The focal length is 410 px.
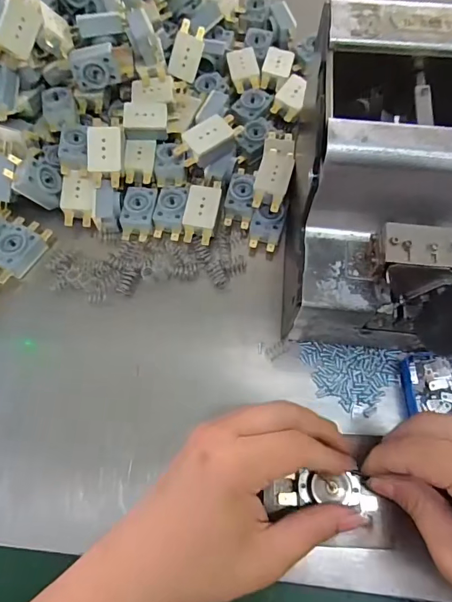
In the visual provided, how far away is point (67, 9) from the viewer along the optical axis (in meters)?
0.386

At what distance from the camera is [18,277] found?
13.19 inches

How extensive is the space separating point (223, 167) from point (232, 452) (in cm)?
23.9

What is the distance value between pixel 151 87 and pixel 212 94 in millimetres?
56

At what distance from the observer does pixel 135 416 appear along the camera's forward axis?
302 millimetres

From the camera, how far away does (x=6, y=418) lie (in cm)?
29.6

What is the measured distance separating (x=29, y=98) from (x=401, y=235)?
328 millimetres

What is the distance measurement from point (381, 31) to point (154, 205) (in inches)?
7.87

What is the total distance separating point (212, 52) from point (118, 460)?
381 millimetres

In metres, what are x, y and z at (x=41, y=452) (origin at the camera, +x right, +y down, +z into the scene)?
(-0.129, 0.106, 0.288)

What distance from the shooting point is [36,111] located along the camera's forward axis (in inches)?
14.36

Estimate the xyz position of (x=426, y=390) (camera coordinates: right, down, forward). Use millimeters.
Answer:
(145, 65, 297)

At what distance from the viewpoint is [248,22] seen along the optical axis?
1.417ft

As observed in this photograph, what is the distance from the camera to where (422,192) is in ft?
0.742

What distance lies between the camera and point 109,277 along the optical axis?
331 mm

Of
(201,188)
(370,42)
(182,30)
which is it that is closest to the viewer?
(370,42)

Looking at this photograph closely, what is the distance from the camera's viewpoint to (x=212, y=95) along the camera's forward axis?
0.380m

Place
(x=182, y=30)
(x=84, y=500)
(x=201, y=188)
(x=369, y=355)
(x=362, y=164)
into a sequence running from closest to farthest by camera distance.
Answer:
(x=362, y=164) → (x=84, y=500) → (x=369, y=355) → (x=201, y=188) → (x=182, y=30)

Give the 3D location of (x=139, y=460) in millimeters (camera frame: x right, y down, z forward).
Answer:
(-61, 113, 290)

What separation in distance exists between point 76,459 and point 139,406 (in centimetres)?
5.5

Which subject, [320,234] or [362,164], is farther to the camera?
[320,234]

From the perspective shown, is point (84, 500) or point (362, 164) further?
point (84, 500)

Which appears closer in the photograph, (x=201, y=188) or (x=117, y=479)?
(x=117, y=479)
